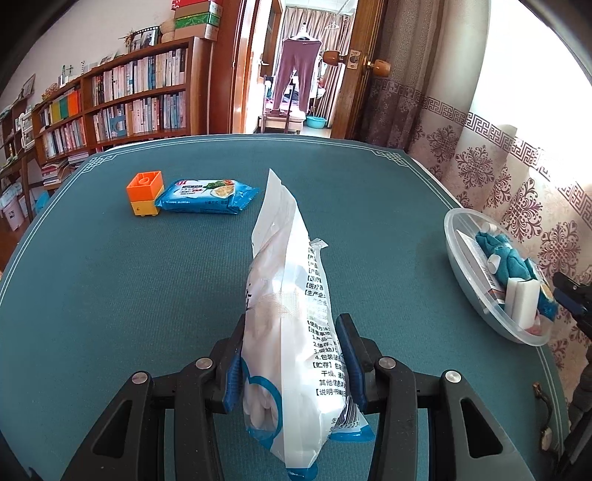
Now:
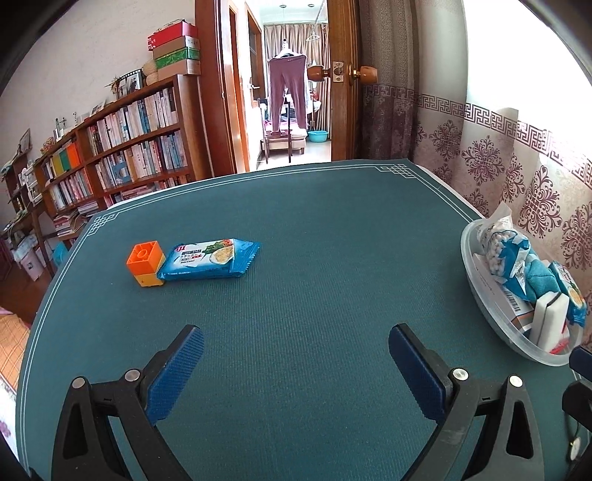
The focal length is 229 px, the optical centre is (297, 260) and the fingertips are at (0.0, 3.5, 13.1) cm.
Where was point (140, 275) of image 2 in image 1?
[137, 201]
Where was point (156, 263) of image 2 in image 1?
[156, 192]
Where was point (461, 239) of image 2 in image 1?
[445, 218]
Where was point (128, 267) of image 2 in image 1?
[128, 192]
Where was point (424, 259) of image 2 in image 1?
[410, 231]
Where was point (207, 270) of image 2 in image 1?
[207, 202]
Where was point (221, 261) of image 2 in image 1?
[222, 196]
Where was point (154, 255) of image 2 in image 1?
[155, 183]
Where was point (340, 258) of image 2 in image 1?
[331, 216]
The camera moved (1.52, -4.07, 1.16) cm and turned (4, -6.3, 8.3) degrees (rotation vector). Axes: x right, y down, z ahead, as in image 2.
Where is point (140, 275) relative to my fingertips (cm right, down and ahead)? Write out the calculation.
In image 1: (137, 201)
Lens distortion: too large to triangulate
Depth by eye ~ 20.6 cm
Right of the camera ~ -17.1 cm
Down from the camera ~ 1.6 cm
From the fingertips = (right, down, depth) - fingertips = (-17.1, 1.6, 20.6) - (0.0, 3.5, 13.1) = (-17.1, -1.9, 7.5) cm
Is that point where the fingertips would close? no
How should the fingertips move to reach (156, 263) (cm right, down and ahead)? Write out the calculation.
In image 1: (156, 192)
Lens distortion: too large to triangulate
Depth by eye ~ 21.1 cm
Right of the camera ~ -15.1 cm
Down from the camera ~ 0.4 cm
From the fingertips = (right, down, depth) - fingertips = (-15.1, 0.4, 21.1) - (0.0, 3.5, 13.1) = (-15.1, -3.1, 8.0) cm
Is that point where the fingertips would close? no
